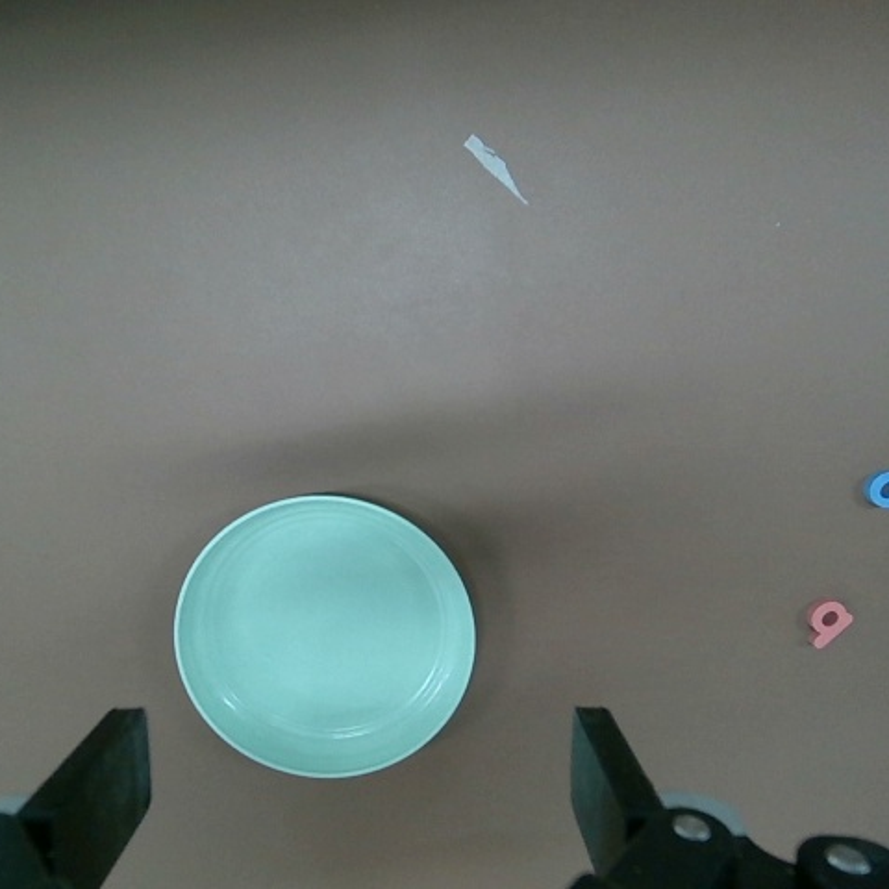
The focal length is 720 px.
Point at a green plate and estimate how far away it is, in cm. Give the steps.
Position in the image: (325, 630)
Opposite edges: (175, 637), (473, 637)
Apparent size = 473 - 175 = 298 px
Actual size ≈ 19.7 cm
Distance = focal length · actual size / apparent size = 720 · 19.7 / 298 = 47.6 cm
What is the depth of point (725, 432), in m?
0.471
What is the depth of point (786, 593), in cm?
48.9
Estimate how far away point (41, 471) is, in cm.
48.0
